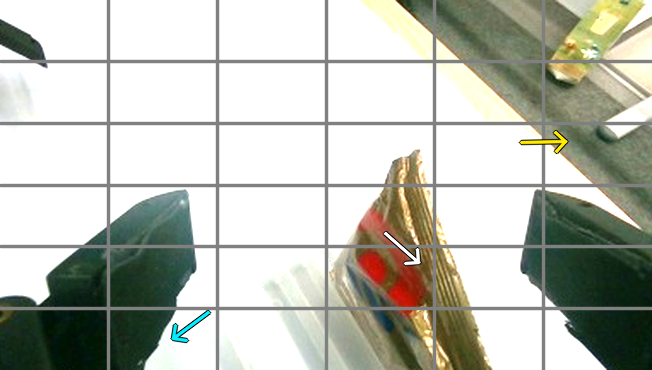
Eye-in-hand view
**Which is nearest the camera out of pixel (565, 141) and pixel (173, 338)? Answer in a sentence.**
When pixel (565, 141) and pixel (173, 338) are compared by distance to the camera, the closer is pixel (173, 338).

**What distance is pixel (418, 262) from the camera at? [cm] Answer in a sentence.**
The camera is separated from pixel (418, 262) by 12.3 centimetres.

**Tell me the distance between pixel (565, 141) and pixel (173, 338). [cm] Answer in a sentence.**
Taking depth into account, pixel (565, 141) and pixel (173, 338) are 129.7 centimetres apart.

